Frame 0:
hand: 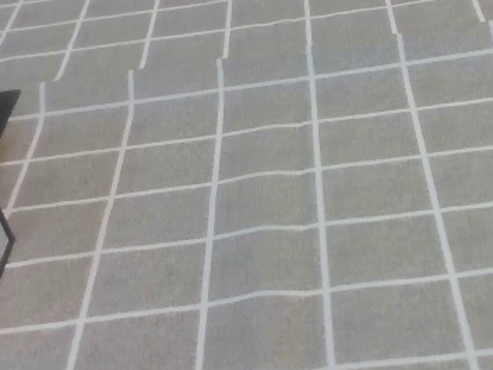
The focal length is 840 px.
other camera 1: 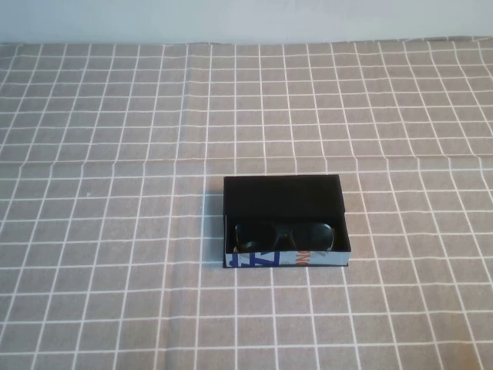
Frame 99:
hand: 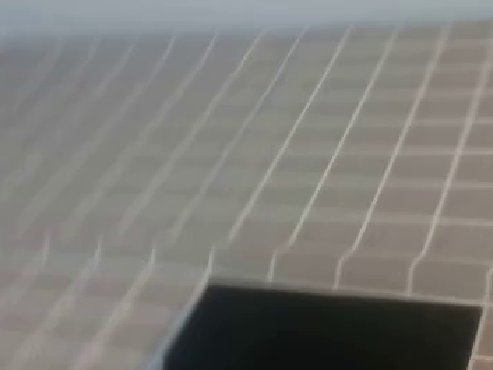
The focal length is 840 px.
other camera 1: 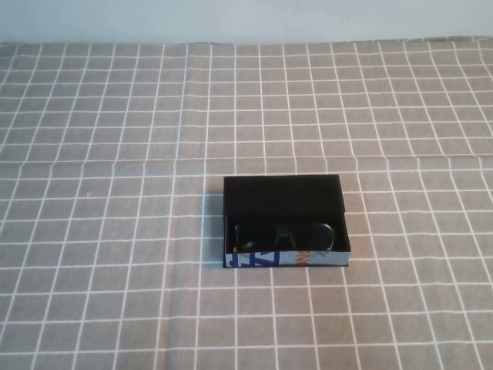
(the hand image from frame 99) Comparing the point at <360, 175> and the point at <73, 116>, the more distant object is the point at <73, 116>.
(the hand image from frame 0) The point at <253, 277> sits 13.3 inches from the camera.
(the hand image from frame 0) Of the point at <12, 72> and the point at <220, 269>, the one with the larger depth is the point at <12, 72>.
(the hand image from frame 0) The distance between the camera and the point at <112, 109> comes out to 18.0 inches.
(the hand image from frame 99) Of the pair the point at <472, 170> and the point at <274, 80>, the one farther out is the point at <274, 80>.
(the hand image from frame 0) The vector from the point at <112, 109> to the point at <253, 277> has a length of 6.3 inches.
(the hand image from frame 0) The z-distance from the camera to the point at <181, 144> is 16.6 inches.
